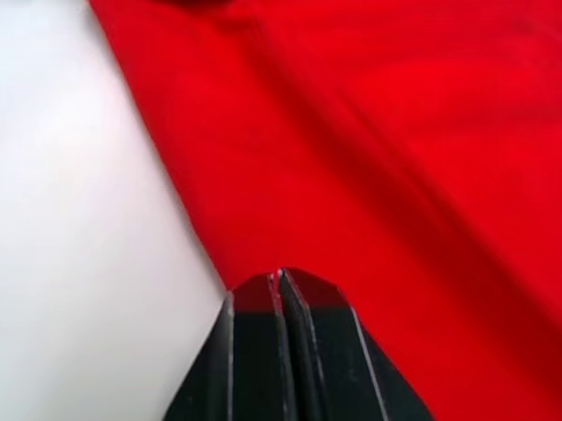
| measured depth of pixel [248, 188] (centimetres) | 15 |
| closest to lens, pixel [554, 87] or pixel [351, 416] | pixel [351, 416] |
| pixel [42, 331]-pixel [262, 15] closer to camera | pixel [42, 331] |
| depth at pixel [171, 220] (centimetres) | 14 |
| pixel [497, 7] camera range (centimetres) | 25 |
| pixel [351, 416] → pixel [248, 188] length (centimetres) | 10 |
